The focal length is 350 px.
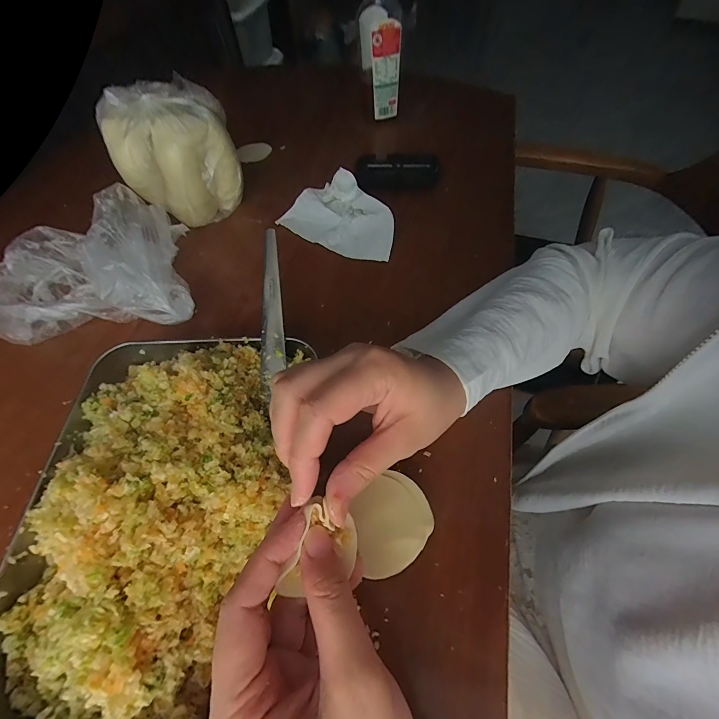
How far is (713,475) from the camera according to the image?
213 mm

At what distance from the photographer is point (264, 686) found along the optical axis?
13.6 cm

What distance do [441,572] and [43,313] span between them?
0.42 metres

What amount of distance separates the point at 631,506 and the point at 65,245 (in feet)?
1.95

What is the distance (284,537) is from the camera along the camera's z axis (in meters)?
0.17

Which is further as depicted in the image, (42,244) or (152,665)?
(42,244)

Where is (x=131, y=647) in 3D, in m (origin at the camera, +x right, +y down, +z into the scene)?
(-0.122, 0.153, 0.185)

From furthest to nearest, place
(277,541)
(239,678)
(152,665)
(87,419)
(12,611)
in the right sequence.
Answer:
(87,419) > (12,611) > (152,665) > (277,541) > (239,678)

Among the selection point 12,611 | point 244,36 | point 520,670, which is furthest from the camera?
point 244,36

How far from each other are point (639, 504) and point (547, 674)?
213mm

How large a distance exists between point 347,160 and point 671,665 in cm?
74.2

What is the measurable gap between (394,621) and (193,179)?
0.48 m

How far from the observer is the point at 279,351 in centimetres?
29.1

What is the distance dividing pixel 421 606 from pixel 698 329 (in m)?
0.28

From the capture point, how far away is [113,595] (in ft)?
0.63

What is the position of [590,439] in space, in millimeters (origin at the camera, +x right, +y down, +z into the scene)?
(221, 77, 334)

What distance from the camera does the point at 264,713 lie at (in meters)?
0.13

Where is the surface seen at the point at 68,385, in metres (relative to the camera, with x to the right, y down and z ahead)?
(-0.301, 0.027, 0.361)

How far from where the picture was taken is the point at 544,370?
303 mm

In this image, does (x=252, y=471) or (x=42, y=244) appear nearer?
(x=252, y=471)

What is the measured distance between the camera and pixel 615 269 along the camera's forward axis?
29.6 cm

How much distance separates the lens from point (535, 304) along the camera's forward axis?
11.14 inches
